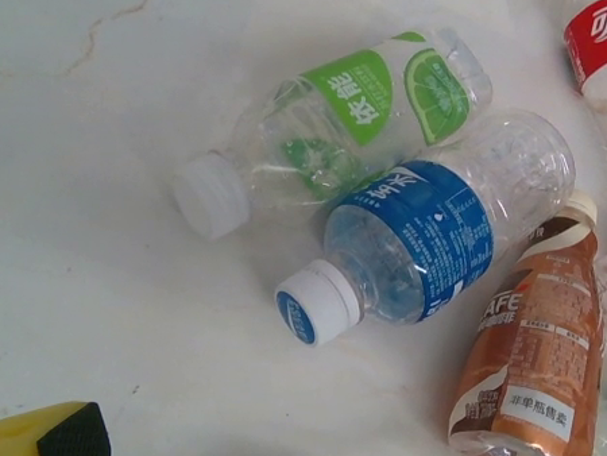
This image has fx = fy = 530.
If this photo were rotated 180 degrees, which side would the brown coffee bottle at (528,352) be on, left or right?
Left.

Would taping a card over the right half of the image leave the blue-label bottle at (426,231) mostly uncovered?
No.

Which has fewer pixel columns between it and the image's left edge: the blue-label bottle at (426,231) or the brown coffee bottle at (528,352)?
The blue-label bottle.

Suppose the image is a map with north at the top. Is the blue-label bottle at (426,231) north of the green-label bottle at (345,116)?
No.

